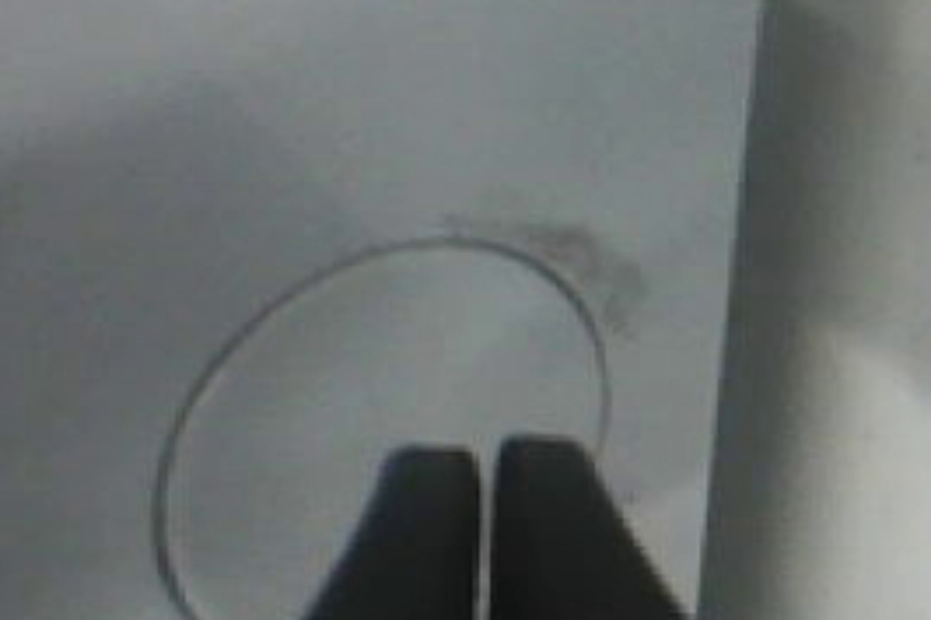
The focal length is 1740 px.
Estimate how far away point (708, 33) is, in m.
0.134
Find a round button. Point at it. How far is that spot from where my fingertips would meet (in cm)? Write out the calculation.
Where the fingertips would meet: at (474, 566), depth ≈ 12.0 cm
Round button: at (281, 478), depth ≈ 13.0 cm
Ahead = object depth - fingertip depth = 13.0 - 12.0 = 1.0 cm
Right of the fingertips ≈ -1.4 cm
Down from the fingertips ≈ -0.4 cm
Total distance = √(ahead² + right² + down²) = √(1.0² + (-1.4)² + (-0.4)²) = 1.8 cm
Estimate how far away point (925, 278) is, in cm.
14.2
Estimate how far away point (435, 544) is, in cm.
10.0
